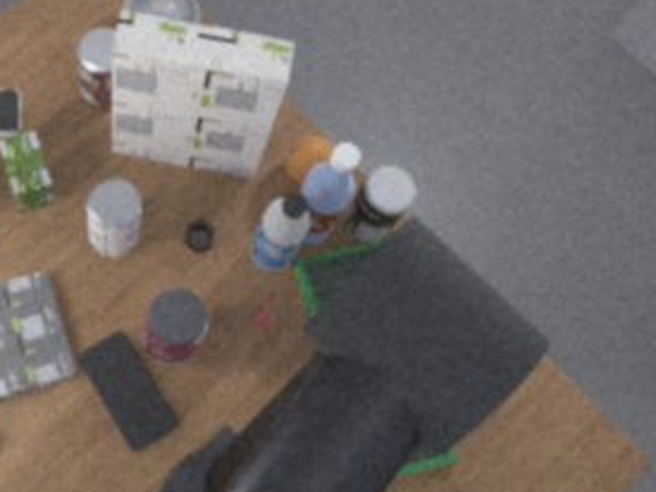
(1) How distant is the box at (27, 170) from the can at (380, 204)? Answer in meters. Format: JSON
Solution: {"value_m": 0.45}
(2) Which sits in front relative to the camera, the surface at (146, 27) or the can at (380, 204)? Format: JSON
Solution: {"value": "surface at (146, 27)"}
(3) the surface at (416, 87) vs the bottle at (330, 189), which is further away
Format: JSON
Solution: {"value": "surface at (416, 87)"}
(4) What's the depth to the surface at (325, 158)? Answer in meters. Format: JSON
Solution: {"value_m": 1.31}
